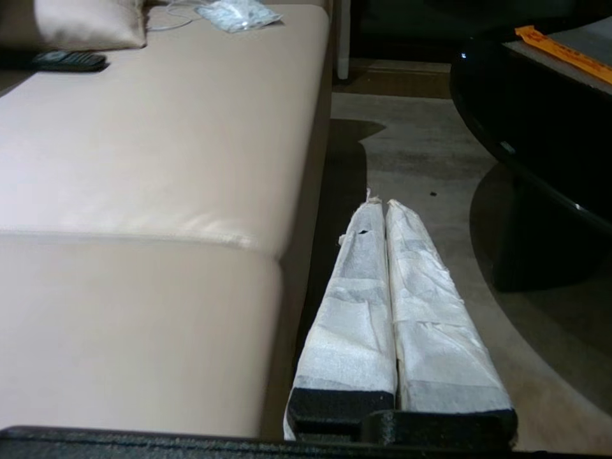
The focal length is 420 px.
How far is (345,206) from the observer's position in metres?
1.112

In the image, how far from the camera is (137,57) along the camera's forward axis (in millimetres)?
756

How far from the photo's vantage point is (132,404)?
31.2 cm

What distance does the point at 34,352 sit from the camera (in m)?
0.347

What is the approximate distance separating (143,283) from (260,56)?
0.511 m

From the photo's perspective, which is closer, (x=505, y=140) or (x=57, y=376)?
(x=57, y=376)

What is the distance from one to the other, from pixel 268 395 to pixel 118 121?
45.7 centimetres

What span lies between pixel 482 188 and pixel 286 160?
0.805 m

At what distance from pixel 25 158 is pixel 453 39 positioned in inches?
64.03

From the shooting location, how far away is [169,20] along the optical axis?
0.877m

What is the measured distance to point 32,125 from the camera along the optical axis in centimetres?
61.0

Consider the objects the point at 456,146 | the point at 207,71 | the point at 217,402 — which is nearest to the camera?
the point at 217,402

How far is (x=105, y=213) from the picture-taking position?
1.580 ft

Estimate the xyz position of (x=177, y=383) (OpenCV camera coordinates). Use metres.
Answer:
(-0.098, 0.119, 0.325)

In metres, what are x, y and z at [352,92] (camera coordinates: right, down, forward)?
(0.183, -0.525, 1.588)

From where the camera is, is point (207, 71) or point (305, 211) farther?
point (207, 71)

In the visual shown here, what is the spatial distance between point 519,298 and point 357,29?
1294mm

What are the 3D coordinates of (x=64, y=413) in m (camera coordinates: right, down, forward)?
(-0.172, 0.132, 0.308)

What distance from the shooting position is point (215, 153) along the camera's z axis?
0.550 metres

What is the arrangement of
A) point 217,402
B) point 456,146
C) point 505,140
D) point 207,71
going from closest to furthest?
point 217,402, point 505,140, point 207,71, point 456,146

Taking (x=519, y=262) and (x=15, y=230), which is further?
(x=519, y=262)

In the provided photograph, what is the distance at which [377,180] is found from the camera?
1.188m

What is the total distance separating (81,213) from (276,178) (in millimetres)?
221
